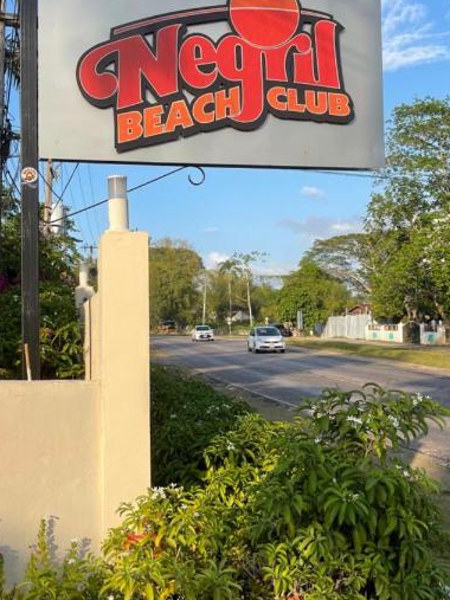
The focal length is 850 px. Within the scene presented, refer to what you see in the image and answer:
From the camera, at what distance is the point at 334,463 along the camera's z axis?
3.91m

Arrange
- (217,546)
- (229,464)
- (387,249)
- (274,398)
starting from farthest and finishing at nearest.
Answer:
1. (387,249)
2. (274,398)
3. (229,464)
4. (217,546)

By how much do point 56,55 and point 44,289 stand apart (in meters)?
3.94

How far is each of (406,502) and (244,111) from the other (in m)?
3.69

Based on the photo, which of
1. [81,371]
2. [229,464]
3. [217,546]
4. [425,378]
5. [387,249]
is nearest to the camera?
[217,546]

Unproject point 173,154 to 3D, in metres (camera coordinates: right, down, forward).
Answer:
(-0.40, -1.12, 6.46)

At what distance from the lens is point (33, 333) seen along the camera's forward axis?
241 inches

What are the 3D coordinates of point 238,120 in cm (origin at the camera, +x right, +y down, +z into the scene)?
(10, -140, 654)

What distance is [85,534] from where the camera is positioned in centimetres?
416

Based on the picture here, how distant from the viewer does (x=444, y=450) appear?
11941mm

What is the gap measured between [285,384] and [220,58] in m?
16.3

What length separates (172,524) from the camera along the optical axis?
149 inches

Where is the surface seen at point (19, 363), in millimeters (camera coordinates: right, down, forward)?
(-1777, 552, 7272)

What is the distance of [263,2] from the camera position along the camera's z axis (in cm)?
666

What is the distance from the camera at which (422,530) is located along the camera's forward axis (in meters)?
3.80

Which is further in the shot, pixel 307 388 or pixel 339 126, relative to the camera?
pixel 307 388

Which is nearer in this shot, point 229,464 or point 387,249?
point 229,464

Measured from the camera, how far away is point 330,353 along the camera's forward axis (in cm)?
4001

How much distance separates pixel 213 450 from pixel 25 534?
49.9 inches

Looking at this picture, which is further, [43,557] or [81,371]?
[81,371]

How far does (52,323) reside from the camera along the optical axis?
7379mm

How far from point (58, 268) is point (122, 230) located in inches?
443

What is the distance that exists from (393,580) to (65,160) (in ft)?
13.0
